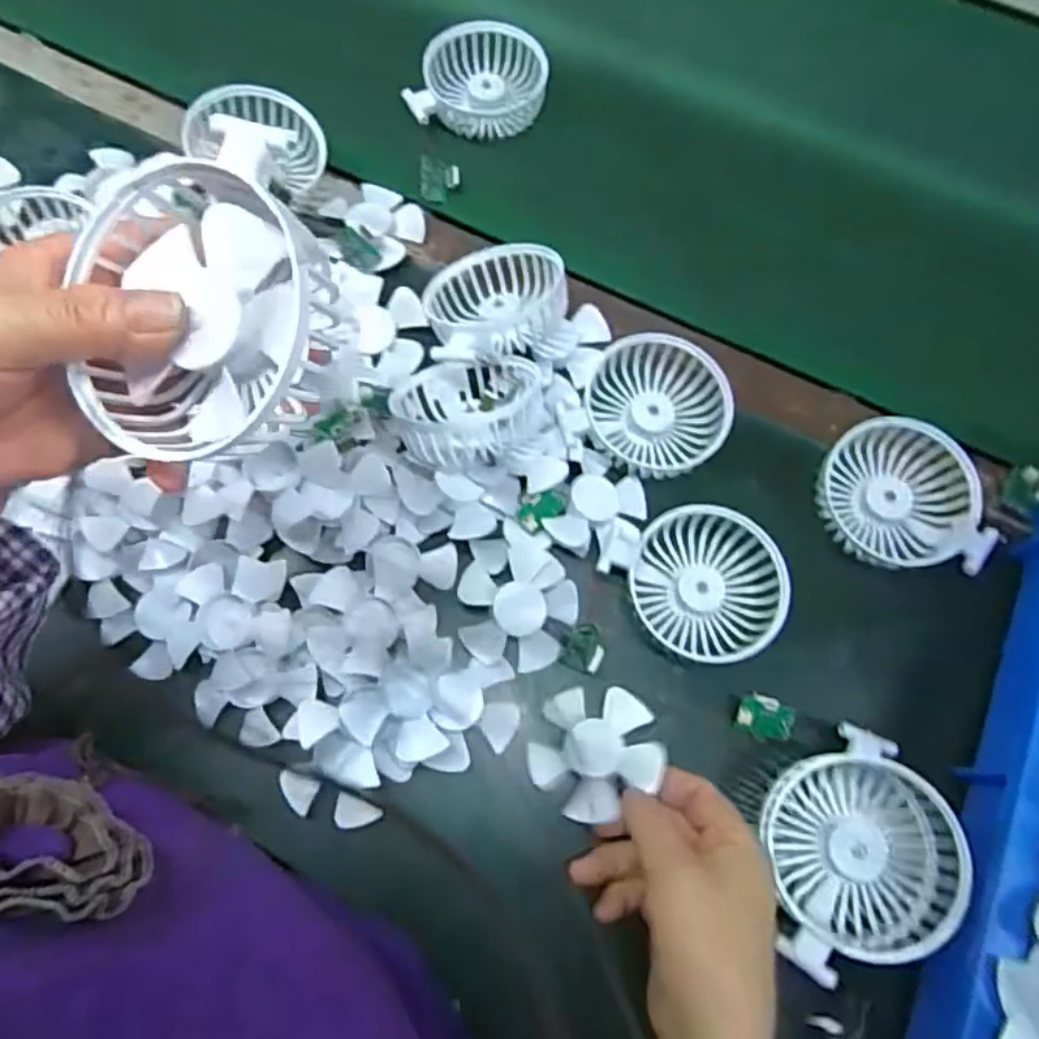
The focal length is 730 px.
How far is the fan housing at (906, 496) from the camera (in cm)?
44.4
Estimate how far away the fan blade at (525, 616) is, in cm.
42.1
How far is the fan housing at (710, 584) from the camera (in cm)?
42.2
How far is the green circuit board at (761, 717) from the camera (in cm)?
40.9
